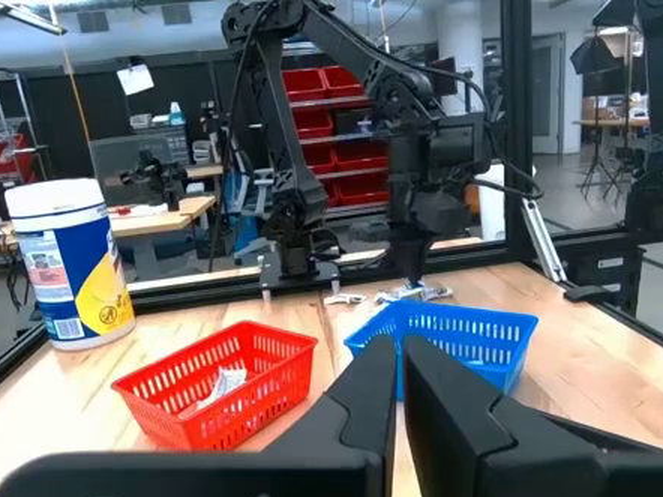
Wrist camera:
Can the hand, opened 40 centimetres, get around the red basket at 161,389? yes
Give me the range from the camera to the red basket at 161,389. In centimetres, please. 45 centimetres
